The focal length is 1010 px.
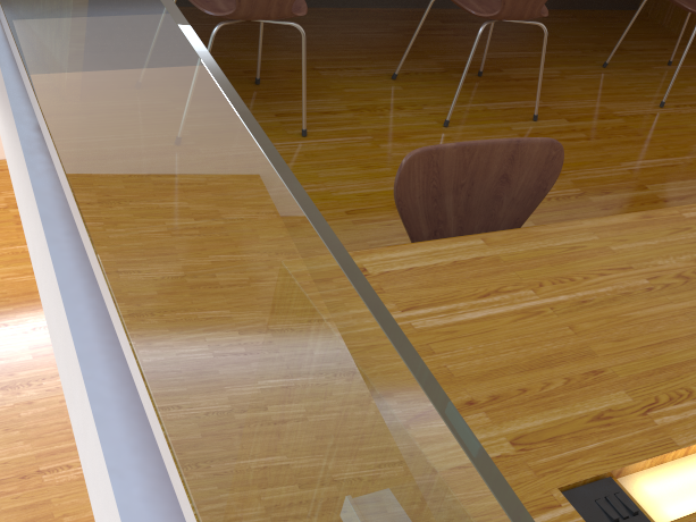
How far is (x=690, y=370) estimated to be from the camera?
1551 millimetres

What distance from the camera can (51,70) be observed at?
9.21 feet

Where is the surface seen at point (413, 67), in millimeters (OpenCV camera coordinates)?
(255, -748, 3859)

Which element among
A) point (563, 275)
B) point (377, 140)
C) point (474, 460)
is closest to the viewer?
point (474, 460)

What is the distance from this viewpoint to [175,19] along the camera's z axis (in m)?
1.81

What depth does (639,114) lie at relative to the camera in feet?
13.0

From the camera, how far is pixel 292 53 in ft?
12.2

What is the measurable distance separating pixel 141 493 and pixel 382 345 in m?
1.24

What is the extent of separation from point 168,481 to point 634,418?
122 centimetres

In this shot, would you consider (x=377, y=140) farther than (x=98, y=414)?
Yes

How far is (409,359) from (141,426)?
1382 mm

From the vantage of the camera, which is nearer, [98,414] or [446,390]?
[446,390]

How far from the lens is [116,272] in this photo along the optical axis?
2303 millimetres

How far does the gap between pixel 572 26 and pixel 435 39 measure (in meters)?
0.88

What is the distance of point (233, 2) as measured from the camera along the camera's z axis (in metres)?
3.01

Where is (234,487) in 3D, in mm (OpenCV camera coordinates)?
(-188, 375, 1694)

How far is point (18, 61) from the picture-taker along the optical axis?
10.7 ft

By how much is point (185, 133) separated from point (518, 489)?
89 cm

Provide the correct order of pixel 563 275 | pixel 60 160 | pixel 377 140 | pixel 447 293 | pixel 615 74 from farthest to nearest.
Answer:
pixel 615 74 > pixel 377 140 > pixel 60 160 > pixel 563 275 > pixel 447 293

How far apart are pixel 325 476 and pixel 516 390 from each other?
29cm

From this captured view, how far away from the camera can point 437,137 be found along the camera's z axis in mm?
3400

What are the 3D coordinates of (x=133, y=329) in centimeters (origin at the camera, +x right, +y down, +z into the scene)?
(-47, 15, 220)

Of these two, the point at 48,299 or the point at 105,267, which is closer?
the point at 105,267
